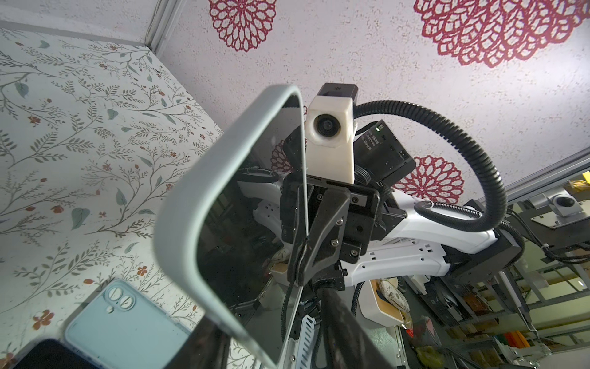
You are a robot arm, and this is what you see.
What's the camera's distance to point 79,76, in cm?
42.5 centimetres.
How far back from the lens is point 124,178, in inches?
14.8 inches.
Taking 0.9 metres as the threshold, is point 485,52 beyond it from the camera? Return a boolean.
False
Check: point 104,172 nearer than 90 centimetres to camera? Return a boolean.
True
